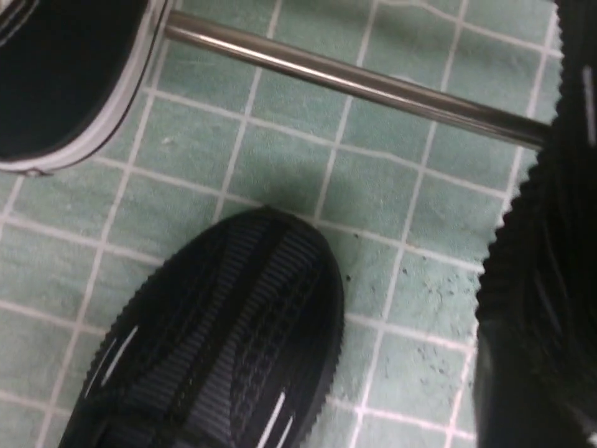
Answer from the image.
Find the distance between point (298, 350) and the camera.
The camera is 24 centimeters from point (298, 350).
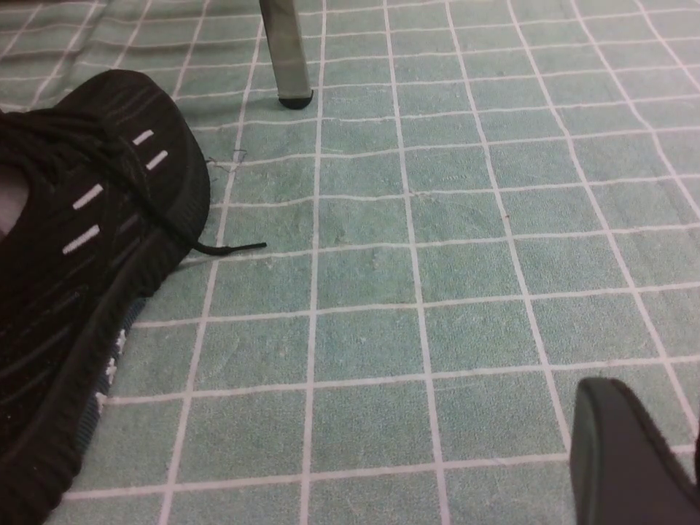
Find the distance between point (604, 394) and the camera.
The camera is 11 centimeters from point (604, 394).
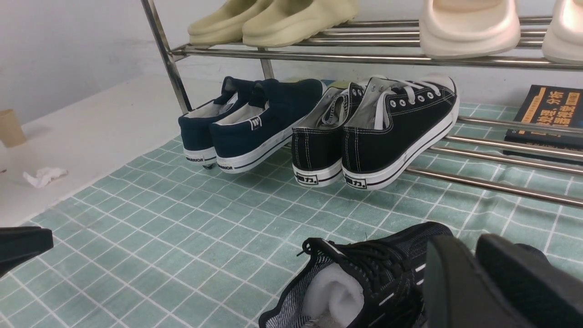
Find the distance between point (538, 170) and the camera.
The camera is 56 centimeters from point (538, 170).
